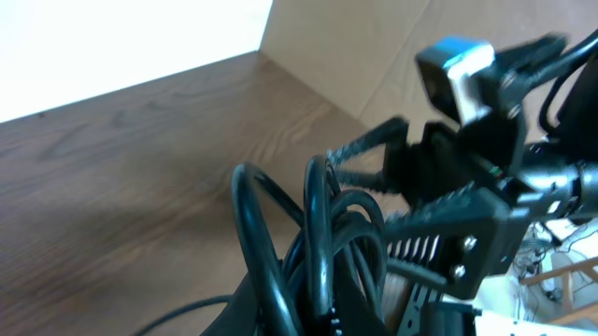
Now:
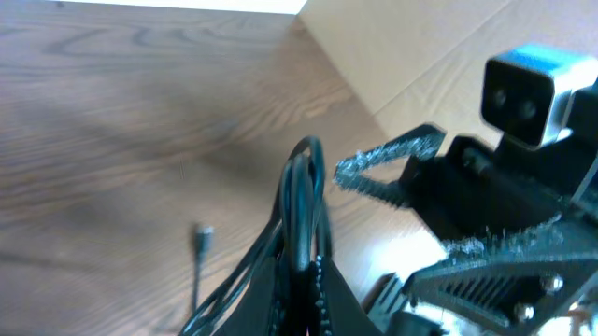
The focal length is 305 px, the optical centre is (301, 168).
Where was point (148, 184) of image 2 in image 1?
[156, 252]
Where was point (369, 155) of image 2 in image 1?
moved
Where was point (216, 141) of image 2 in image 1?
[211, 192]
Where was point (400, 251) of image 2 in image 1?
hidden
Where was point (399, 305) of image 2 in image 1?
[434, 297]
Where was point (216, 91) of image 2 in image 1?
[199, 145]
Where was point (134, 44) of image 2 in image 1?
[114, 128]
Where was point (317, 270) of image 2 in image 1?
on the gripper
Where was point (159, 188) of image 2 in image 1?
[167, 252]
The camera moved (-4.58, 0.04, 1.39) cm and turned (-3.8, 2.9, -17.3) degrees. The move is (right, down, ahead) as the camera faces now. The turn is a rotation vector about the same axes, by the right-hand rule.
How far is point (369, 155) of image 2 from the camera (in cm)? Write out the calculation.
Same point in image 1: it moved, so can't triangulate
Estimated depth: about 19.6 cm
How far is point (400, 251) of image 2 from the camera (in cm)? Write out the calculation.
Same point in image 1: hidden, so can't triangulate
Estimated depth: about 70.4 cm
